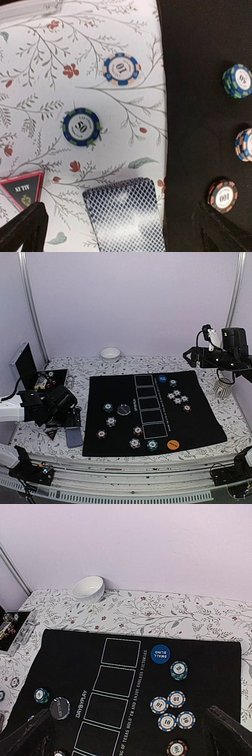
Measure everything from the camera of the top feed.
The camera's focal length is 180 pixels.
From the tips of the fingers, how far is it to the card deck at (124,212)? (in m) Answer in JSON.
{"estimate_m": 0.065}
